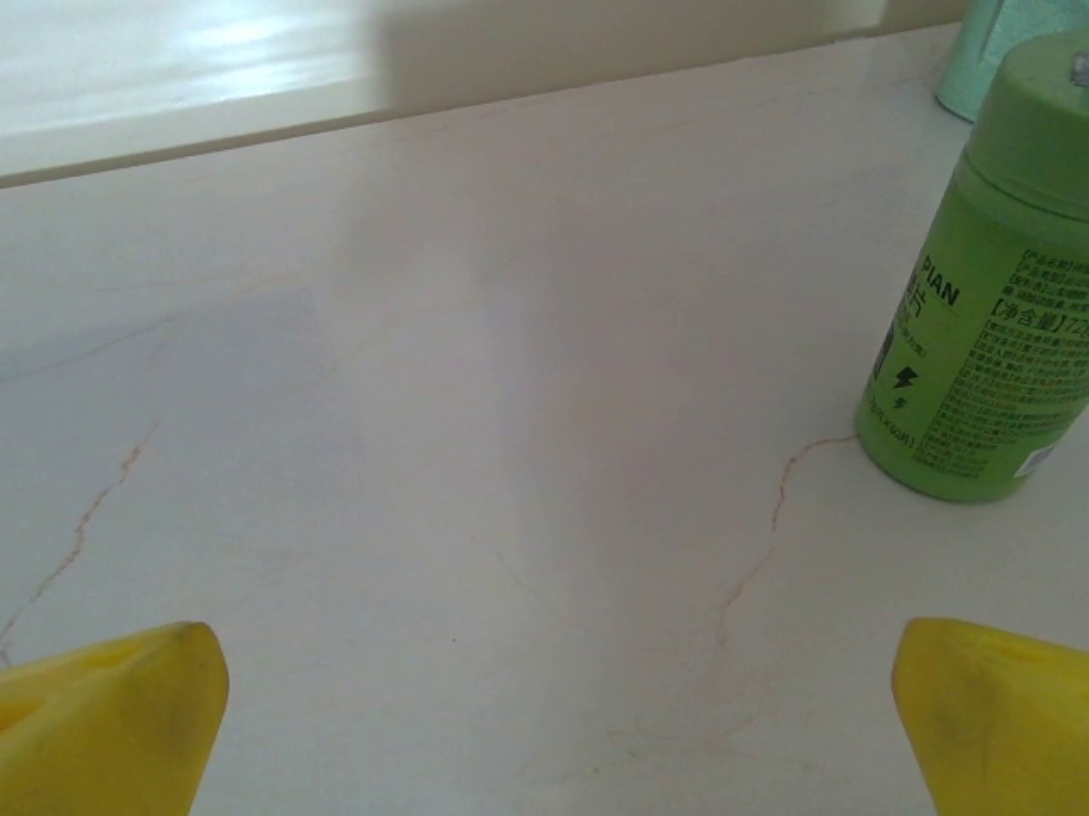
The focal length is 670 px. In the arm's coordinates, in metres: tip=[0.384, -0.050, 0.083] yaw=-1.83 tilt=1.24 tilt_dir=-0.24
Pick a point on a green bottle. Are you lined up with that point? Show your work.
Green bottle: at (977, 386)
Spot straight below the gripper: (572, 799)
Error right in the picture ≈ 0.098 m
Error up in the picture ≈ 0.074 m
Picture right, in the arm's axes = (cos(yaw), sin(yaw)) = (cos(-1.83), sin(-1.83)) = (-0.256, -0.967)
Picture up, in the arm's axes = (-sin(yaw), cos(yaw)) = (0.967, -0.256)
Move = error right · picture right + error up · picture up = 0.098 · (-0.256, -0.967) + 0.074 · (0.967, -0.256) = (0.046, -0.114) m
Target = tip + move = (0.384, -0.050) + (0.046, -0.114) = (0.430, -0.164) m
Distance to move = √(0.046² + (-0.114)²) = 0.123 m
Lined up (within 0.02 m)? 0.123 ≥ 0.02, so no
